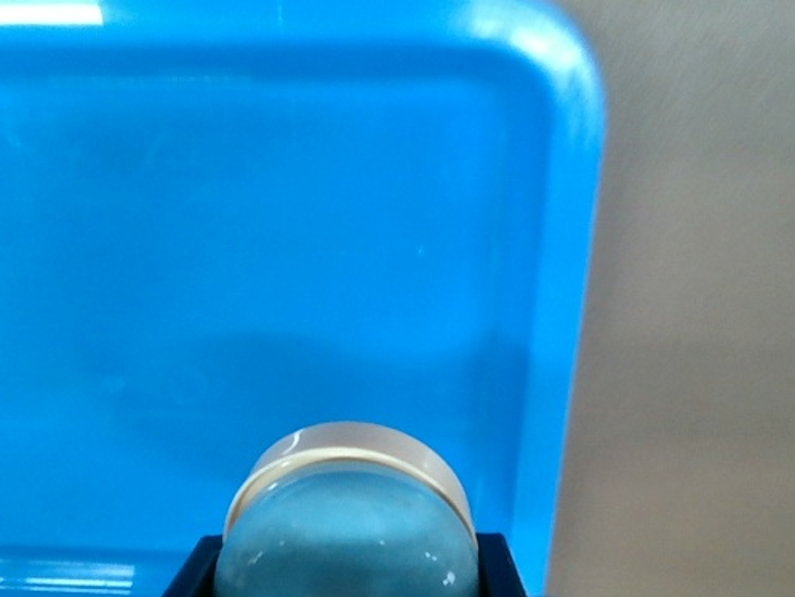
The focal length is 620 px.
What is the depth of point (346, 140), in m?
0.199
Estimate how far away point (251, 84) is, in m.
0.195
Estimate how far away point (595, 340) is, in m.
0.226
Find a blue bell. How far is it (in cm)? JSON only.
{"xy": [351, 580], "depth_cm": 11.7}
